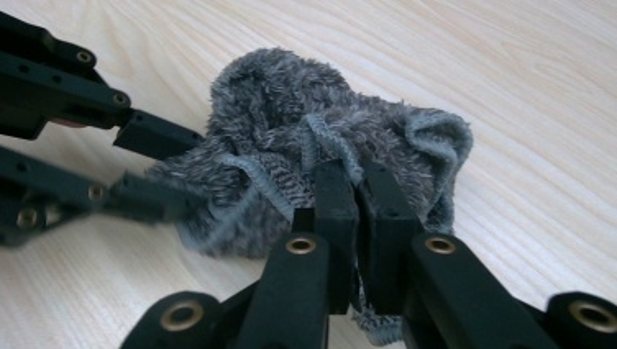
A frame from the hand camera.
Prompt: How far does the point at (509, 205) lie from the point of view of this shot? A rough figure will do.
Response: 18 centimeters

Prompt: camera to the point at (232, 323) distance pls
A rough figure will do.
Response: 6 centimeters

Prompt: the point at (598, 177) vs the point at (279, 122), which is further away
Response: the point at (598, 177)

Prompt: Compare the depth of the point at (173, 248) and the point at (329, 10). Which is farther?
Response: the point at (329, 10)

